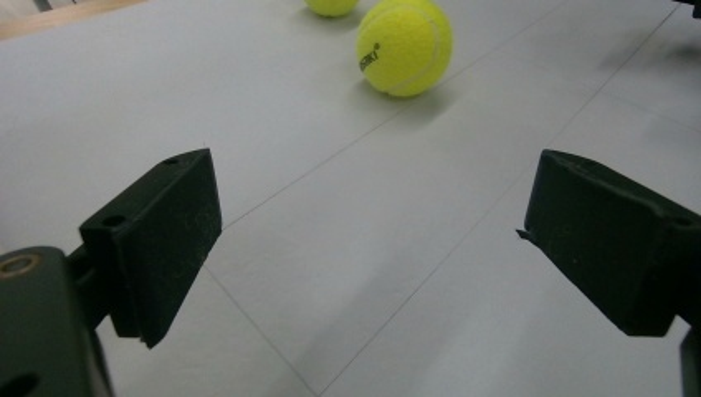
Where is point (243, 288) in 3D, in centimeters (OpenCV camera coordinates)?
(-4.8, 4.1, 16.2)

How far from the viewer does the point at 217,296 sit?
0.519 ft

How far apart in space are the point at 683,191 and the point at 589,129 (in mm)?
66

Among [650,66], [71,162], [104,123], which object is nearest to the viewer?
[71,162]

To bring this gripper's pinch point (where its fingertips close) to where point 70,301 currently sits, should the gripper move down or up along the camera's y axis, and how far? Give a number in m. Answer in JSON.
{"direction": "down", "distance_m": 0.020}

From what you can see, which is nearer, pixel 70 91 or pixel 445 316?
pixel 445 316

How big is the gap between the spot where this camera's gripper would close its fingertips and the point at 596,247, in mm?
59

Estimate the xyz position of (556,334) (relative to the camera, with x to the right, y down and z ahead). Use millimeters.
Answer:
(90, 59, 155)

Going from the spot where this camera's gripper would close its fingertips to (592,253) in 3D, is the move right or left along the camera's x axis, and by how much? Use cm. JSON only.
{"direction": "right", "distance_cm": 4.6}

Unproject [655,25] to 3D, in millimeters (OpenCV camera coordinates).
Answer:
(325, -184, 379)

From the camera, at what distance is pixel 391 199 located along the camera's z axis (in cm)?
20.2

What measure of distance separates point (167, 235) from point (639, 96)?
0.353 metres

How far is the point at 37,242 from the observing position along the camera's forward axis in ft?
0.560

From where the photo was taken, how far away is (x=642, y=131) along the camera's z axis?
10.03 inches

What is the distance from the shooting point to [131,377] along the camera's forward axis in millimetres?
135

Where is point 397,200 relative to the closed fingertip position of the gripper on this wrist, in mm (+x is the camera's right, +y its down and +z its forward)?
(22, 6, 93)

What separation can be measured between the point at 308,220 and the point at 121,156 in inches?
4.84

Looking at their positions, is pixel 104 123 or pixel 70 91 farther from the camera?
pixel 70 91

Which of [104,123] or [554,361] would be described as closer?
[554,361]

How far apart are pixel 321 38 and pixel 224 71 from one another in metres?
0.097

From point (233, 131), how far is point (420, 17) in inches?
5.46

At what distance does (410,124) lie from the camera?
0.812 feet

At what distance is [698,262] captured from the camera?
6.1 centimetres

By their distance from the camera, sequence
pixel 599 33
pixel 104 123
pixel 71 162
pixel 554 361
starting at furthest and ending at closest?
pixel 599 33 → pixel 104 123 → pixel 71 162 → pixel 554 361

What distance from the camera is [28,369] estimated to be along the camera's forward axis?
0.042 meters

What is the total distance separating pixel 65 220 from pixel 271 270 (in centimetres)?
11.1

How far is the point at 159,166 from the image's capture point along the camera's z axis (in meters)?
0.086
